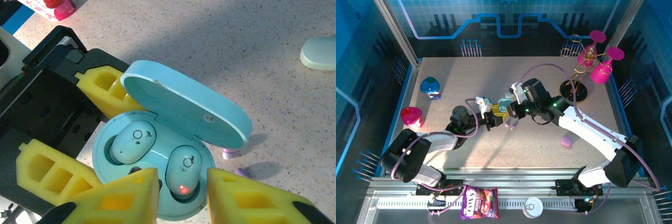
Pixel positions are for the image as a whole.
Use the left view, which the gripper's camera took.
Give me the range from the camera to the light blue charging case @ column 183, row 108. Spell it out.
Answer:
Four inches
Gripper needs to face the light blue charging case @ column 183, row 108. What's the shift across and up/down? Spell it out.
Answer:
Right: zero inches, up: one inch
